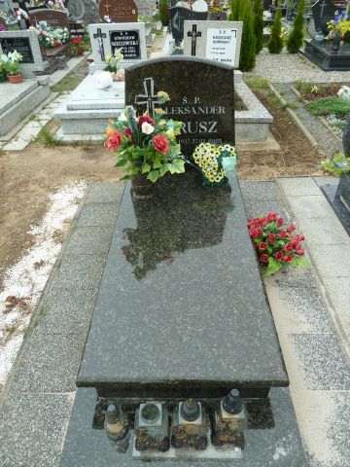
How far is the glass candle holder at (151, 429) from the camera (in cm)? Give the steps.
Edge pixels: (151, 401), (151, 451)
Physical span ≈ 19.6 cm
Apparent span = 451 − 401 = 50 px
Focal length ≈ 340 px
Distance from the camera = focal length × physical span ÷ apparent span = 340 × 19.6 ÷ 50 = 133.3 cm
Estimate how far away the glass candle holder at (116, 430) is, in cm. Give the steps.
Edge pixels: (115, 403), (117, 450)
Physical span ≈ 16.9 cm
Apparent span = √((117 − 115)² + (450 − 403)²) = 47 px
Distance from the camera = focal length × physical span ÷ apparent span = 340 × 16.9 ÷ 47 = 122.3 cm
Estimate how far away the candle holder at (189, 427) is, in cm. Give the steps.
Edge pixels: (189, 398), (189, 449)
Physical span ≈ 18.4 cm
Apparent span = 449 − 398 = 51 px
Distance from the camera = focal length × physical span ÷ apparent span = 340 × 18.4 ÷ 51 = 122.7 cm
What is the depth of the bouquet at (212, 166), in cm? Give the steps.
Edge pixels: (192, 158), (236, 158)
Physical span ≈ 30.0 cm
Apparent span = 236 − 192 = 44 px
Distance from the camera = focal length × physical span ÷ apparent span = 340 × 30.0 ÷ 44 = 231.8 cm
